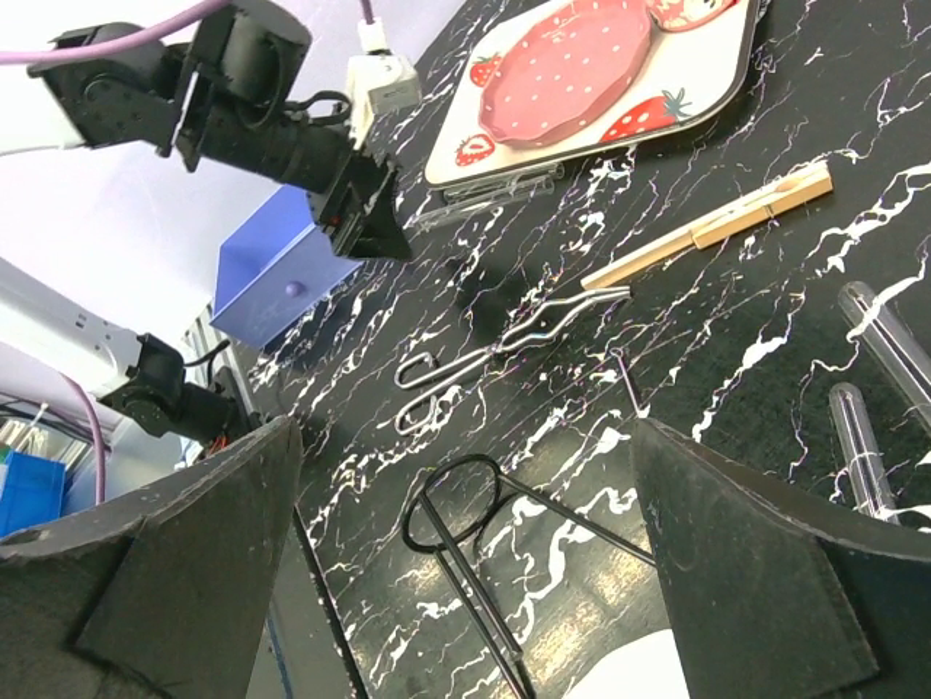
What direction, left or right, puts the gripper in line with the tong at (x=444, y=377)?
A) right
B) left
Answer: B) left
Tell me whether the jaws would still fall short of the tong at (x=444, y=377) once pushed 10 centimetres along their axis.
A) No
B) Yes
Answer: B) Yes
